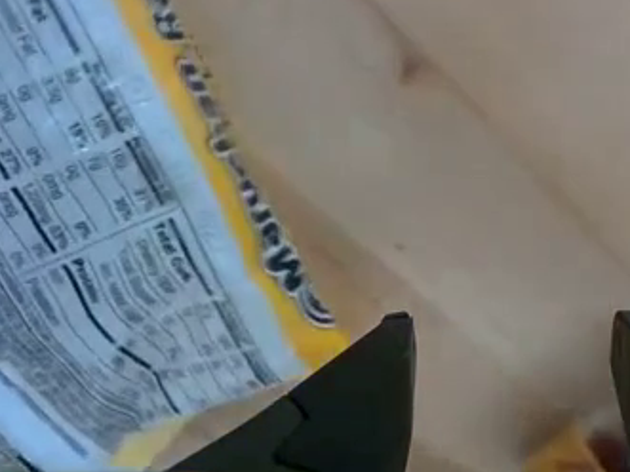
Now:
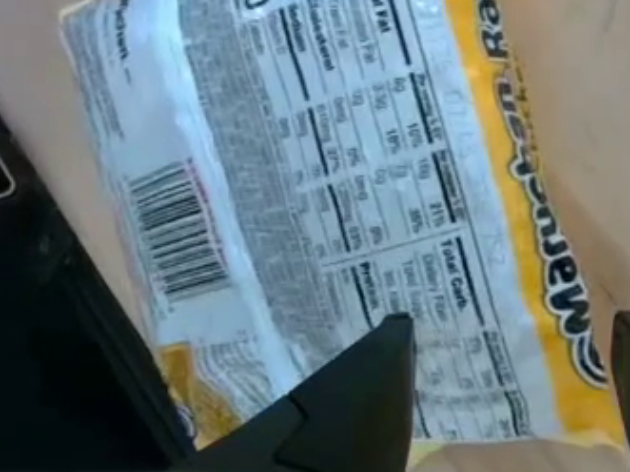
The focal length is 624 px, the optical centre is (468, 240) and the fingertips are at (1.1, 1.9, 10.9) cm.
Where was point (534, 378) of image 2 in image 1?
[268, 334]
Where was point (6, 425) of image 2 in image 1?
out of view
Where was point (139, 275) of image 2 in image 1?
out of view
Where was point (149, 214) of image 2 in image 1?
out of view
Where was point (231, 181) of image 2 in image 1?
out of view
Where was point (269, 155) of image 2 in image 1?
out of view
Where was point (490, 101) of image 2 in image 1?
[175, 84]
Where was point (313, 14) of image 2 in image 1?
out of view
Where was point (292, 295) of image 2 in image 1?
out of view
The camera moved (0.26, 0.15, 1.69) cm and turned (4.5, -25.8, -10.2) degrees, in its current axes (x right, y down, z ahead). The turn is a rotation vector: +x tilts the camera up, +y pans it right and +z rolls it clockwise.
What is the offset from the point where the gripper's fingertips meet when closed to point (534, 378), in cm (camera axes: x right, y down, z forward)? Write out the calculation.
In image 1: (268, 334)
Lens distortion: small
With the camera's turn undone = (268, 334) rotated by (-4.5, 25.8, 10.2) degrees = (537, 369)
Parallax in y = 369 - 378 = -9 px, too small to triangulate
Depth by eye ≈ 12.5 cm
Right of the camera = (x - centre x) · depth / focal length = (534 - 468) · 12.5 / 624 = 1.3 cm
Down from the camera = (y - centre y) · depth / focal length = (378 - 240) · 12.5 / 624 = 2.8 cm
From the fingertips = (right, down, depth) - fingertips = (1.3, 2.8, 12.5) - (1.1, 1.9, 10.9) = (0.2, 0.9, 1.6) cm
Is that point where the fingertips would close? maybe
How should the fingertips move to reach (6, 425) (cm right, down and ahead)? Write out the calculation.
In image 1: out of view, so can't triangulate
Depth by eye ≈ 22.5 cm
Right of the camera ≈ -16.9 cm
Down from the camera ≈ 6.8 cm
From the fingertips = (right, down, depth) - fingertips = (-16.9, 6.8, 22.5) - (1.1, 1.9, 10.9) = (-18.0, 4.9, 11.6) cm
Is that point where the fingertips would close? no
